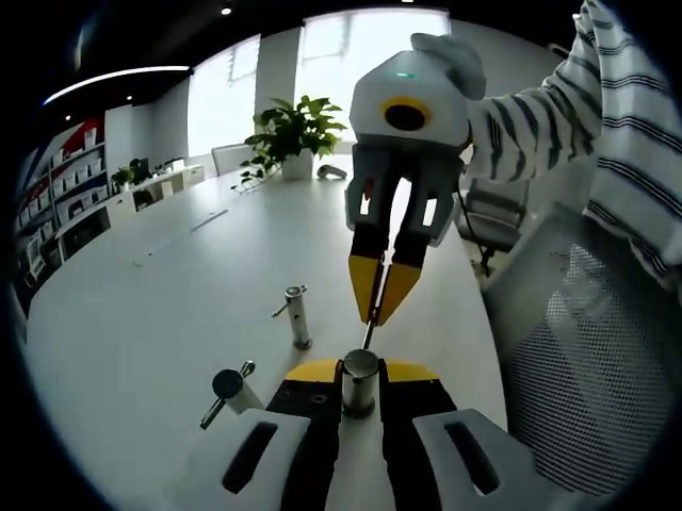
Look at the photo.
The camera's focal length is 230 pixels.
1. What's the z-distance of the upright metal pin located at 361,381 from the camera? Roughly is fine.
4 inches.
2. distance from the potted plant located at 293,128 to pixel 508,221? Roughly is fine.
64 inches.
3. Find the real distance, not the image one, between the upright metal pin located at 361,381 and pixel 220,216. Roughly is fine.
21 inches.
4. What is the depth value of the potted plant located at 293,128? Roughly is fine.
29 inches.
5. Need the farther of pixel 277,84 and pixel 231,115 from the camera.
Pixel 231,115.
